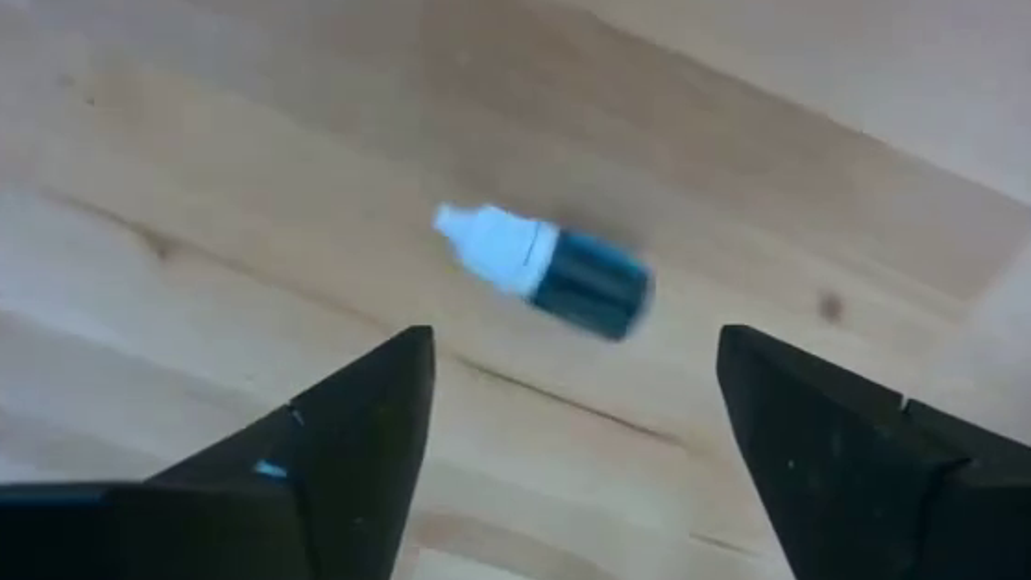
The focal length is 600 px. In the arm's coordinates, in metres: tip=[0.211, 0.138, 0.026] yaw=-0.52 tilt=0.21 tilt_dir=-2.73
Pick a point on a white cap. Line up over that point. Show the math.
White cap: at (497, 248)
Where the gripper would land: (600, 278)
Gap right in the picture ≈ -0.024 m
Gap up in the picture ≈ 0.005 m
Picture right, in the arm's axes = (cos(yaw), sin(yaw)) = (cos(-0.52), sin(-0.52)) = (0.868, -0.497)
Picture up, in the arm's axes = (-sin(yaw), cos(yaw)) = (0.497, 0.868)
Move = gap right × picture right + gap up × picture up = -0.024 × (0.868, -0.497) + 0.005 × (0.497, 0.868) = (-0.018, 0.016) m
Target = tip + move = (0.211, 0.138) + (-0.018, 0.016) = (0.193, 0.154) m
Distance to move = √((-0.018)² + 0.016²) = 0.024 m
Lined up before the move (within 0.02 m)? 0.024 ≥ 0.02, so no
